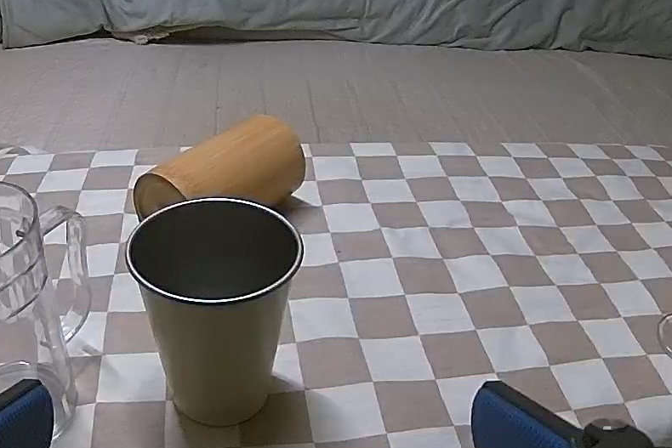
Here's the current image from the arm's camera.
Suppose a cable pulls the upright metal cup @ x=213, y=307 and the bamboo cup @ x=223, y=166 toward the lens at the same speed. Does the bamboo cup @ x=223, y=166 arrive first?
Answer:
no
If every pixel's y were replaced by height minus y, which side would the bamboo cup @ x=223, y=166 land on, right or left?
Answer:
left
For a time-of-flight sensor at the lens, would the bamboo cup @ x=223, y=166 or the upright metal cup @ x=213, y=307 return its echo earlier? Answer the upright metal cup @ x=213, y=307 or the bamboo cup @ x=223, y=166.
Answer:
the upright metal cup
